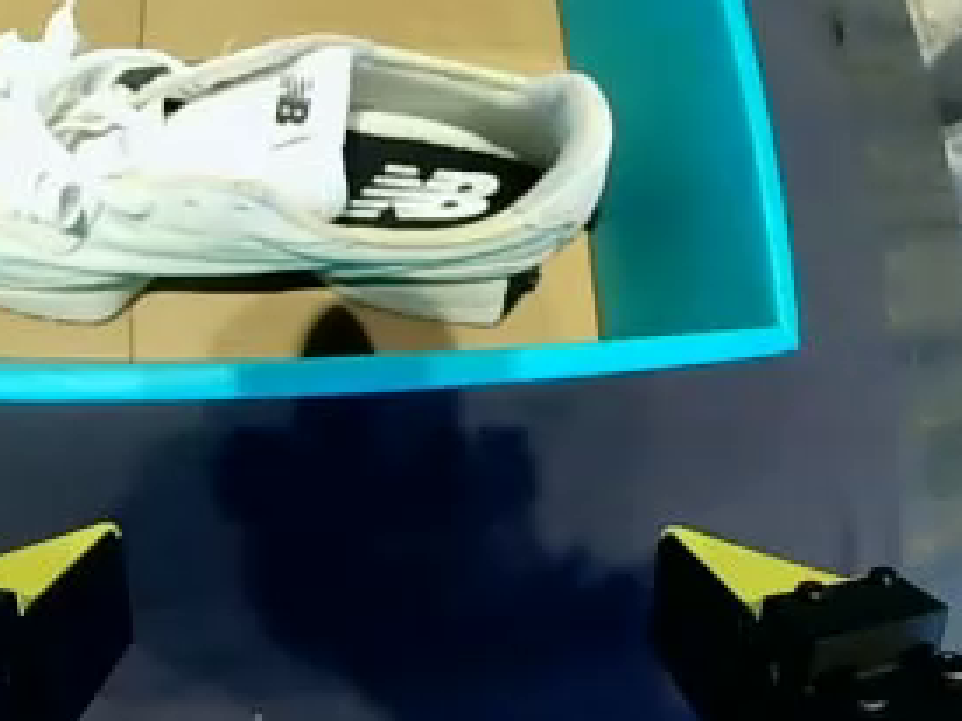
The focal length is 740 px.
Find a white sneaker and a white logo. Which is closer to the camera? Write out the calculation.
White sneaker: pixel (61, 180), depth: about 21.1 cm
White logo: pixel (404, 197), depth: about 26.3 cm
Compare the depths: 21.1 < 26.3
Closer: white sneaker
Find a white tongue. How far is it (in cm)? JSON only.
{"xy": [271, 131], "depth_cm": 20.9}
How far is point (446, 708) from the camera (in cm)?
30.2
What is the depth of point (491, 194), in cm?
26.8
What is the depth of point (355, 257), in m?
0.226
